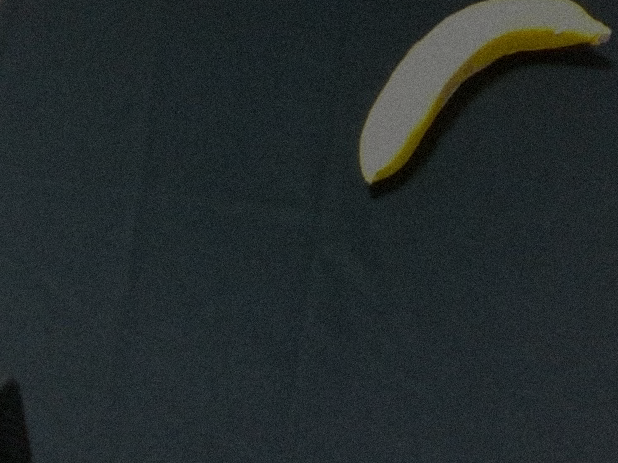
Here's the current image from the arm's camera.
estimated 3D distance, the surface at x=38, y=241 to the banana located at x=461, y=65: 26 cm
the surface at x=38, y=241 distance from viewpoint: 41 cm
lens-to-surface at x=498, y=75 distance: 48 cm
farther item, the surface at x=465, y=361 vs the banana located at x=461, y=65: the banana located at x=461, y=65
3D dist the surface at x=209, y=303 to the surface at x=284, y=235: 6 cm
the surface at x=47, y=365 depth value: 37 cm
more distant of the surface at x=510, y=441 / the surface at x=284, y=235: the surface at x=284, y=235
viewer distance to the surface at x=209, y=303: 39 cm
